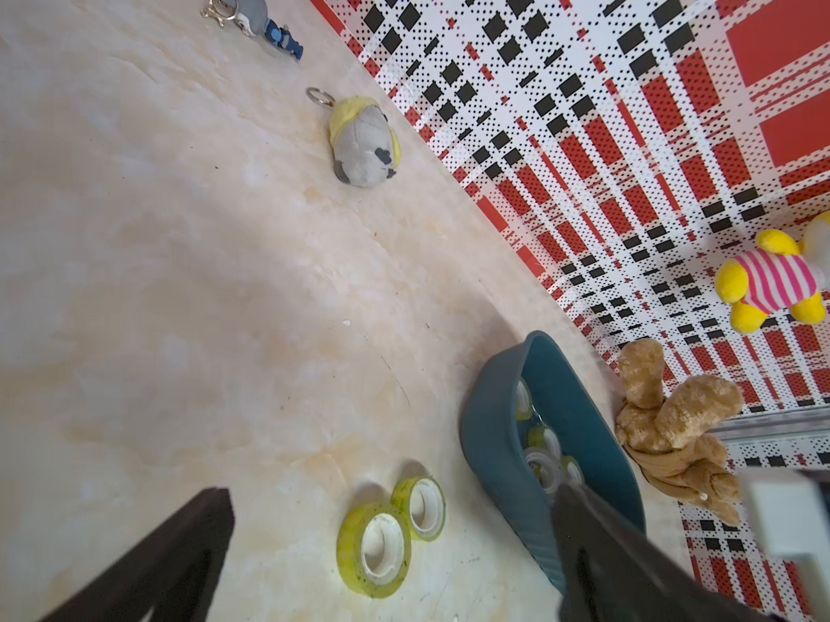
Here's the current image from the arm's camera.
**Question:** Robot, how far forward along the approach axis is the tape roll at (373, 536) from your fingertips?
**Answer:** Still 82 millimeters.

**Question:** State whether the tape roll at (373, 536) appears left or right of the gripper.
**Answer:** Left.

